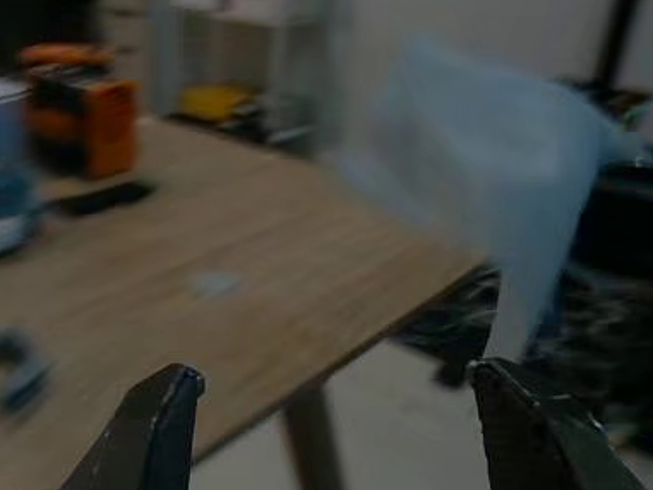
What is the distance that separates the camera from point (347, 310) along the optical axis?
0.428 m

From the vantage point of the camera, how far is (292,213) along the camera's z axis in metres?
0.572

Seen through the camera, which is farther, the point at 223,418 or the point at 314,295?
the point at 314,295

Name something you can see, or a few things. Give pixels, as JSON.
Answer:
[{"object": "tissue", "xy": [494, 167]}]

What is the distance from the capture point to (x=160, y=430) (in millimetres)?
85

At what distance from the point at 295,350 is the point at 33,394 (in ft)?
0.451

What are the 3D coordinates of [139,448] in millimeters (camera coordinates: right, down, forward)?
(-22, 24, 80)

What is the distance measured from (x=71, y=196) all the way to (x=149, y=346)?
232 millimetres

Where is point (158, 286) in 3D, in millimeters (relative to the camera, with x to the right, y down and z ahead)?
(-105, 27, 435)

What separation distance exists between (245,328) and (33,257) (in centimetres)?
16.4

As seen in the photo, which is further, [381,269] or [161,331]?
[381,269]

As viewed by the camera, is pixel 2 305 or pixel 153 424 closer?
pixel 153 424

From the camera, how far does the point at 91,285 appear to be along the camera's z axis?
42.9 cm

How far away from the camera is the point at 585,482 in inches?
2.98

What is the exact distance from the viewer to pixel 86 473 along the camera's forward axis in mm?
77

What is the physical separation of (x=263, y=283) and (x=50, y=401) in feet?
0.551

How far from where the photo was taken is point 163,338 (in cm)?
37.9

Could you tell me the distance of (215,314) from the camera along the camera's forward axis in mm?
410
